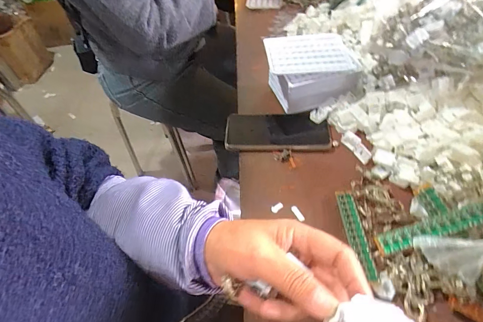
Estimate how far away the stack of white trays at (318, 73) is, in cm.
50.3
